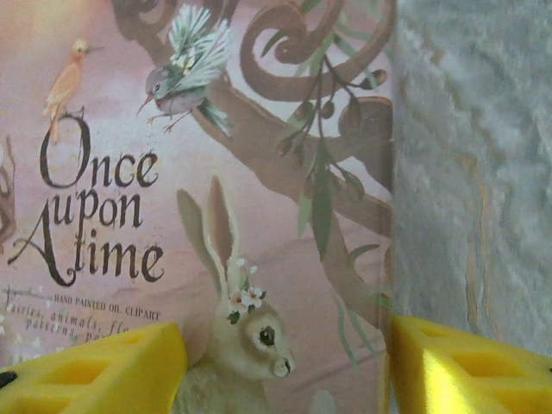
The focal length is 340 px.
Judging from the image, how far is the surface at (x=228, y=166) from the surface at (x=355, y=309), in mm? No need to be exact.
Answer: 49
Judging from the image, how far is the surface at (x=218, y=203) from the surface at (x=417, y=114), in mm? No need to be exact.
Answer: 109
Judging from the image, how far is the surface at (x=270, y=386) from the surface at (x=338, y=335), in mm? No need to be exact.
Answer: 22
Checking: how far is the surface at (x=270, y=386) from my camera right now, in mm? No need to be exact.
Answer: 84
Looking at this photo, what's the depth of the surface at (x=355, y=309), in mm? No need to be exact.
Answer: 79
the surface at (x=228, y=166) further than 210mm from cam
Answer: no
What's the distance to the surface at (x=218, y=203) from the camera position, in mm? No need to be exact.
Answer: 92
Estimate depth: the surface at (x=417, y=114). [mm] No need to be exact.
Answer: 153
